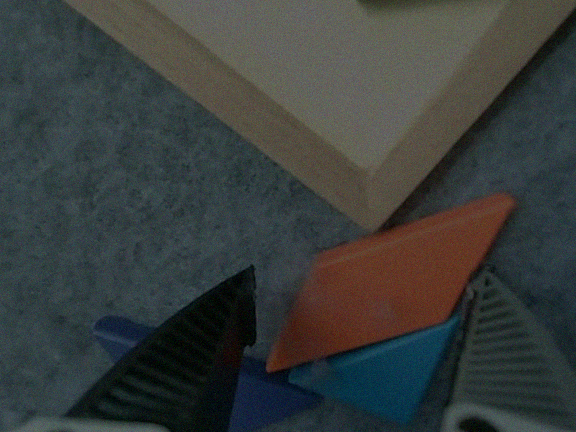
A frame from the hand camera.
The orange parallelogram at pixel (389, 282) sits 11.8cm from the camera.
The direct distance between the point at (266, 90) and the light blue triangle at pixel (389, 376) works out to 7.9cm.
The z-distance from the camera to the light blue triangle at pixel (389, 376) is 12.5cm.
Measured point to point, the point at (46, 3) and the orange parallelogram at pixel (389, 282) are 10.8cm apart.
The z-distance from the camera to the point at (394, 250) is 11.5cm.
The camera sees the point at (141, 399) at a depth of 8.5cm.
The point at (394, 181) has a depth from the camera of 11.2cm.
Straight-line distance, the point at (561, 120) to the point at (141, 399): 10.7cm.
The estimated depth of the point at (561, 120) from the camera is 11.1cm.
